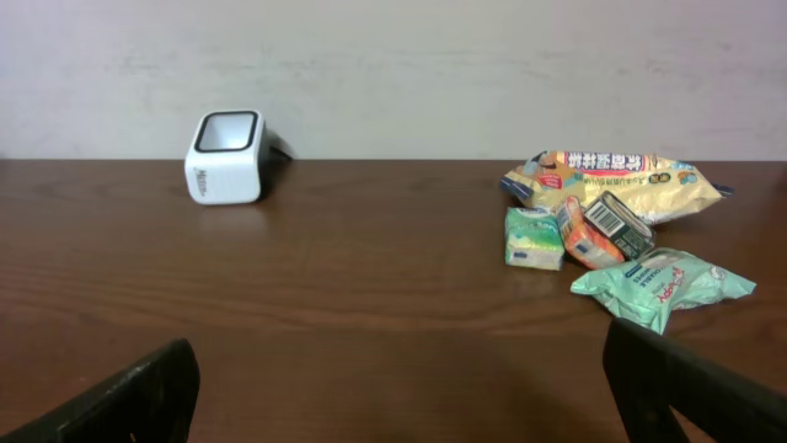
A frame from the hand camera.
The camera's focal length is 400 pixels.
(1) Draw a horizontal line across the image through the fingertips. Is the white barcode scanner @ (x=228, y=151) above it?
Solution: Yes.
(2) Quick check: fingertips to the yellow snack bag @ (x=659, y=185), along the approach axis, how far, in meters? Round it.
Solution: 0.31 meters.
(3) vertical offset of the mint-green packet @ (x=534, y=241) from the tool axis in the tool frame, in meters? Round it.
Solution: Down by 0.11 meters.
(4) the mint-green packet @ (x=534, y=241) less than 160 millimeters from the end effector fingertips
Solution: No.
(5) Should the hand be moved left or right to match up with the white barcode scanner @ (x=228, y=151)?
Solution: Left.
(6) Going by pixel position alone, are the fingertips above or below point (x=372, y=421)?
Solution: Above.
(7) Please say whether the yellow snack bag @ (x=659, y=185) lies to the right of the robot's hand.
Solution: Yes.
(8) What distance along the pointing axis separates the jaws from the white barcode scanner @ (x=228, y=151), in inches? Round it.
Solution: 16 inches.
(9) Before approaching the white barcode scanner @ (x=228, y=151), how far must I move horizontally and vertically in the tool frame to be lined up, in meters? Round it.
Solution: Left by 0.20 meters, down by 0.05 meters.
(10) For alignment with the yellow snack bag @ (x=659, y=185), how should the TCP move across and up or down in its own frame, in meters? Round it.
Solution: Right by 0.27 meters, down by 0.06 meters.
